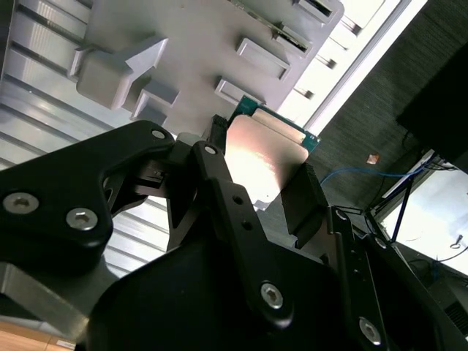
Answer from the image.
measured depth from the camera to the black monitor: 1032 millimeters.
